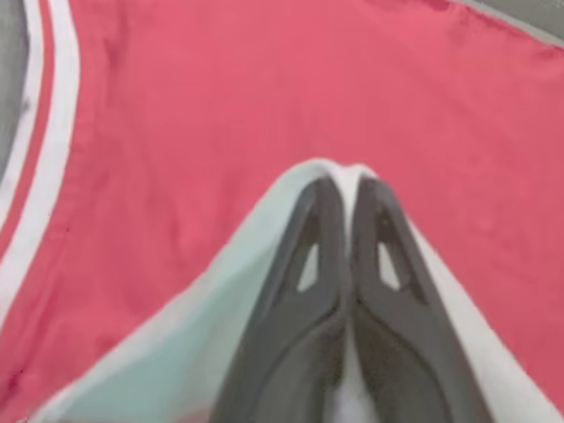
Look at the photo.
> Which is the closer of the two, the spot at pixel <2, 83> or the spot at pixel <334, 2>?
the spot at pixel <2, 83>
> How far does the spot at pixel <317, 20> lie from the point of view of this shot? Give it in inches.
about 12.4 inches
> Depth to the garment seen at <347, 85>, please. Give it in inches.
about 11.7 inches
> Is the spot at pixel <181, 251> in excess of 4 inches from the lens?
yes
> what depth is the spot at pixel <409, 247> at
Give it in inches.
about 3.5 inches
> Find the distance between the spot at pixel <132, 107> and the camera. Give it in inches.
about 9.1 inches
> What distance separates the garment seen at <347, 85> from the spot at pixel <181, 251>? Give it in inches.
about 4.9 inches
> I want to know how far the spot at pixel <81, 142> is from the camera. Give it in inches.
about 8.2 inches
